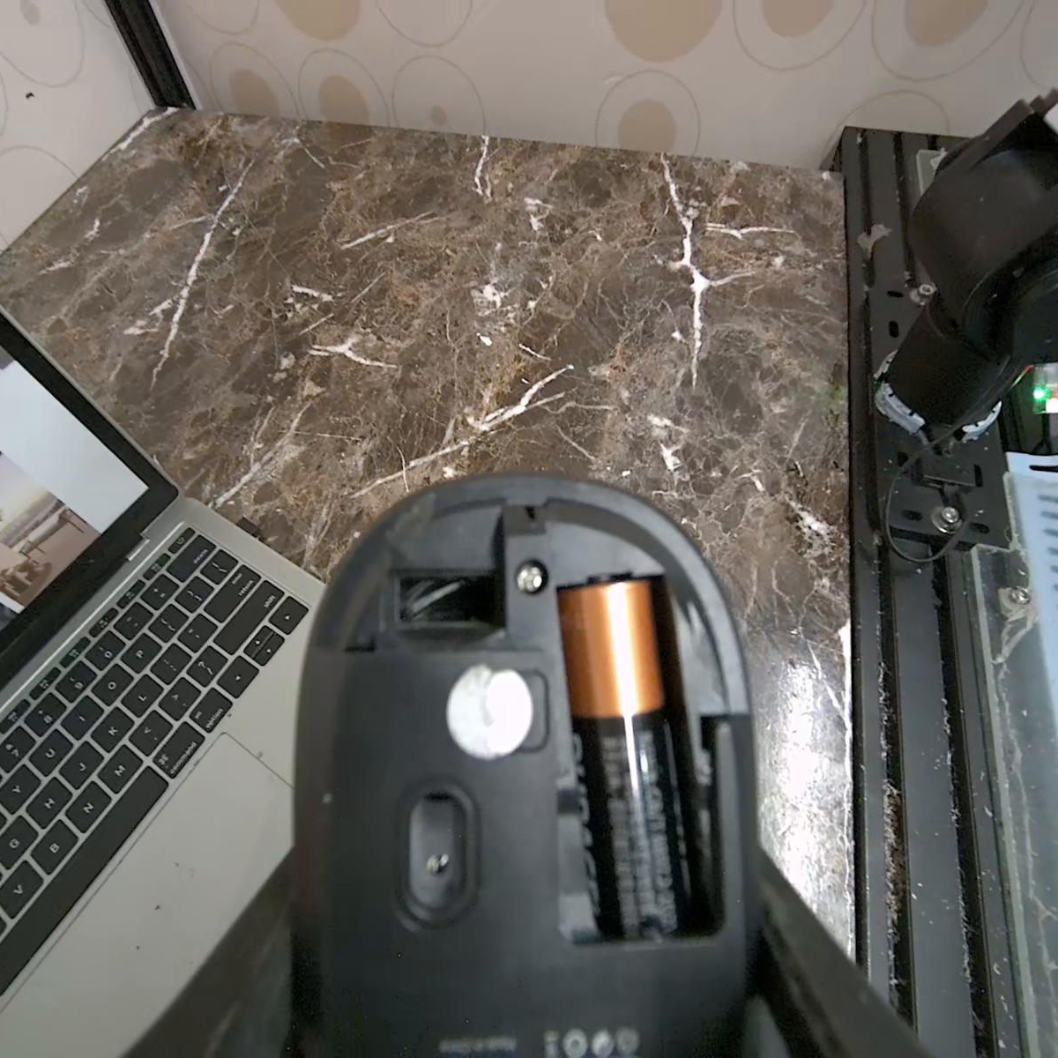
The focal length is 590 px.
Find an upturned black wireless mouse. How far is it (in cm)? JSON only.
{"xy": [481, 825], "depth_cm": 6.8}
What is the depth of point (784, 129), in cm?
56.5
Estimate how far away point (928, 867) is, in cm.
26.2
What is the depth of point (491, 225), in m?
0.504
